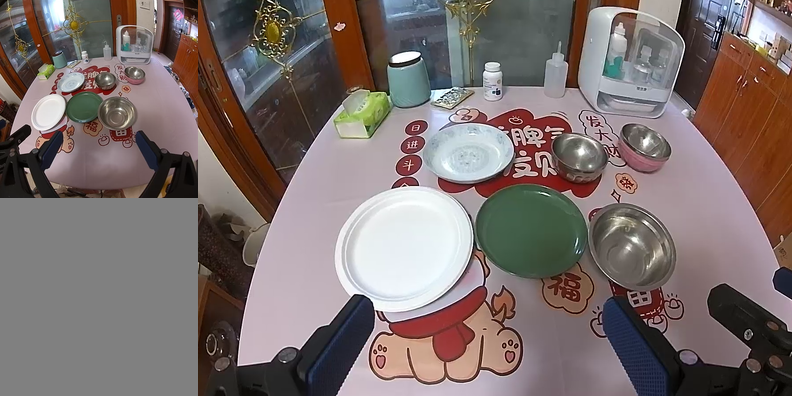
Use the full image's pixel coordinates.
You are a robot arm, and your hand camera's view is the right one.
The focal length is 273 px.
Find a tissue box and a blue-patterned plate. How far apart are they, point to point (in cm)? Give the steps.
Tissue box: pixel (363, 114), depth ~ 57.6 cm
Blue-patterned plate: pixel (468, 152), depth ~ 54.6 cm
Difference across the image ~ 28.4 cm
Depth difference = 57.6 - 54.6 = 3.0 cm
Straight-line distance = sqrt(difference across the image**2 + depth difference**2) = sqrt(28.4**2 + 3.0**2) = 28.6 cm
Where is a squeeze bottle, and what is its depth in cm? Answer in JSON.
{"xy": [555, 72], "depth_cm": 64.2}
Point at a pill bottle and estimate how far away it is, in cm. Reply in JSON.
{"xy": [493, 81], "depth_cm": 63.7}
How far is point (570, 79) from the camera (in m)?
0.74
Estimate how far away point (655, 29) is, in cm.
47.9
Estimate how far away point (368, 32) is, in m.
0.59
